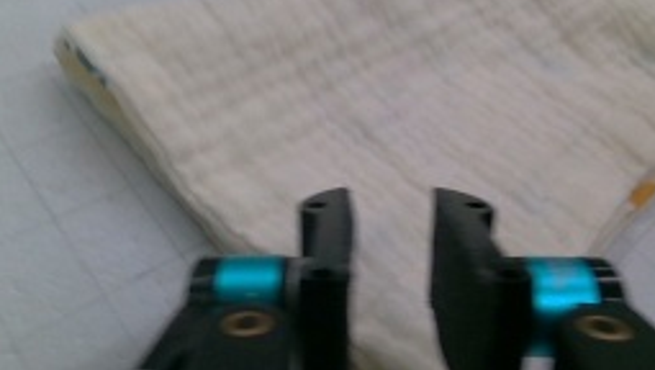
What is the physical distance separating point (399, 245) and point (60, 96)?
0.334 feet

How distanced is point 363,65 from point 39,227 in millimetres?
108

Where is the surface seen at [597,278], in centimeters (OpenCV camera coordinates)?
(3.8, 1.3, 7.7)

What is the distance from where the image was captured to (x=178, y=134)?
0.147 meters

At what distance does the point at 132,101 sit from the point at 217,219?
0.041 metres

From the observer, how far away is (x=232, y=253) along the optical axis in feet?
0.405

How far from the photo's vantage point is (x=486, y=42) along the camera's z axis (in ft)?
0.688

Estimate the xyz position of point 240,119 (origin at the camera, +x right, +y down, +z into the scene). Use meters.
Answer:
(-0.025, -0.018, 0.159)

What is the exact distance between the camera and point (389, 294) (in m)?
0.123

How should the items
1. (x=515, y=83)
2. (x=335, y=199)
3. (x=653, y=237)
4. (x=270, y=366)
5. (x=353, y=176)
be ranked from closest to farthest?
(x=270, y=366) < (x=335, y=199) < (x=353, y=176) < (x=653, y=237) < (x=515, y=83)

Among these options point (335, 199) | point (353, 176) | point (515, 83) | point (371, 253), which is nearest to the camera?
point (335, 199)

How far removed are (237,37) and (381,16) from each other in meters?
0.054

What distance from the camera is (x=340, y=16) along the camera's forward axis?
18.7 centimetres

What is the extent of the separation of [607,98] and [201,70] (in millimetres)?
147

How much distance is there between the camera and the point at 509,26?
0.217 m

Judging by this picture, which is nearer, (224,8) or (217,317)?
(217,317)

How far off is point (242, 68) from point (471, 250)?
10.6 centimetres

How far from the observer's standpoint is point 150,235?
0.450 feet

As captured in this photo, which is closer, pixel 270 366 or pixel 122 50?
pixel 270 366

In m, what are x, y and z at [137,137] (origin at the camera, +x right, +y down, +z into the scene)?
(-0.049, -0.012, 0.146)

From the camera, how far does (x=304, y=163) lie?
0.519ft

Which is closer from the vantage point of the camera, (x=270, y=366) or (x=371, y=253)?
(x=270, y=366)

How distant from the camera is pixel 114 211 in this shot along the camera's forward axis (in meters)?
0.139
